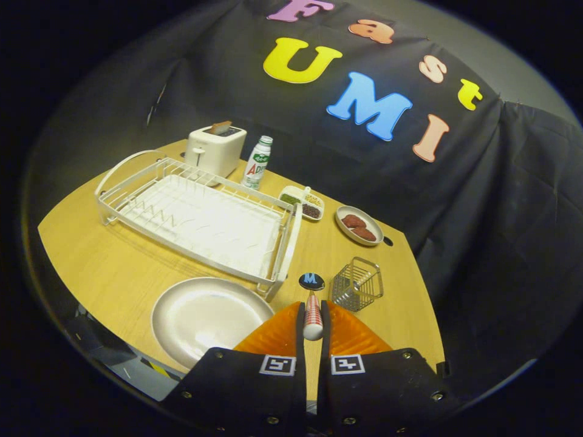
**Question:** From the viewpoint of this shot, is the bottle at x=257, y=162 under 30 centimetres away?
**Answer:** No.

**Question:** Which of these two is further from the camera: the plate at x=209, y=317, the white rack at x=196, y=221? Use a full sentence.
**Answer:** In this photo, of the plate at x=209, y=317 and the white rack at x=196, y=221, the more distant one is the white rack.

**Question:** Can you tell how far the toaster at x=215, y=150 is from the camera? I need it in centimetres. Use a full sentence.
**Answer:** From the lens, the toaster at x=215, y=150 is about 45.5 centimetres away.

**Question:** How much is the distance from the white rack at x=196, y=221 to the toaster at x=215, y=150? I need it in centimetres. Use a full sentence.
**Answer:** The real-world distance between the white rack at x=196, y=221 and the toaster at x=215, y=150 is approximately 20.7 centimetres.

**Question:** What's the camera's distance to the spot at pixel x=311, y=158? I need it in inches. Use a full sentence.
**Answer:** The spot at pixel x=311, y=158 lies at roughly 33.6 inches from the camera.

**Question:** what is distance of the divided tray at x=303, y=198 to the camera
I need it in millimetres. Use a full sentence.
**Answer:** The divided tray at x=303, y=198 lies at roughly 692 millimetres from the camera.

